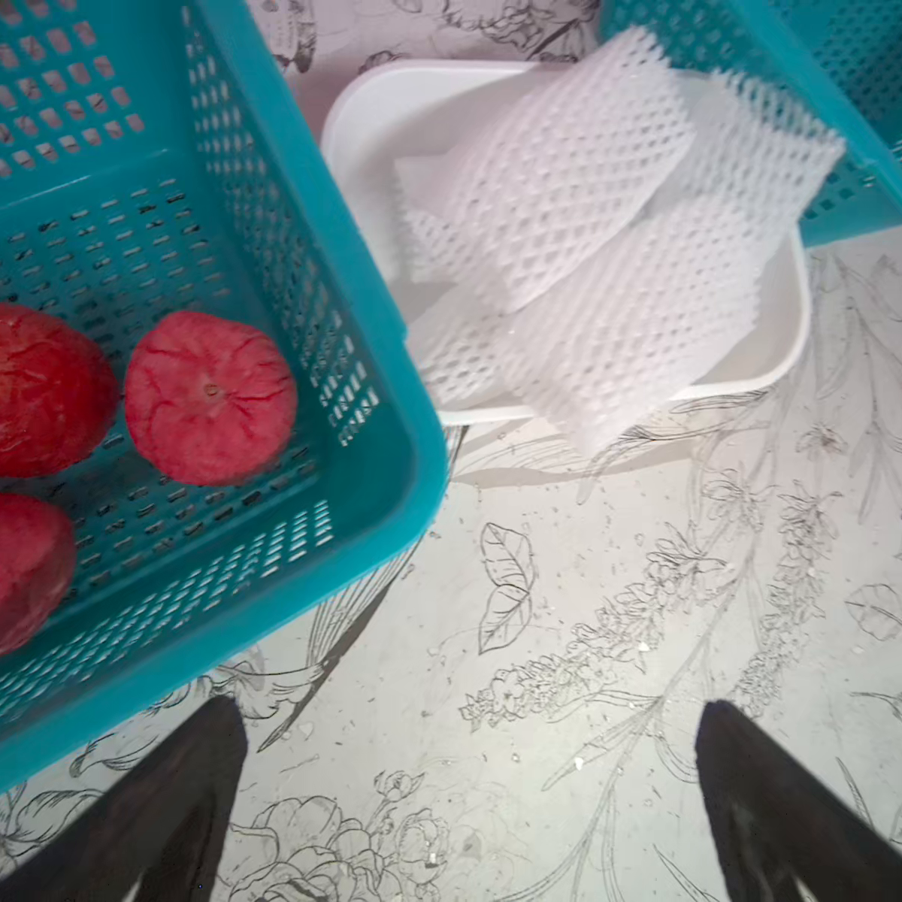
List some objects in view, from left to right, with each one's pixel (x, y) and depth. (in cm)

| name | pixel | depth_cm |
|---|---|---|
| red wrinkled fruit | [210, 400] | 20.3 |
| white plastic tray | [391, 112] | 24.5 |
| white foam net | [529, 195] | 20.7 |

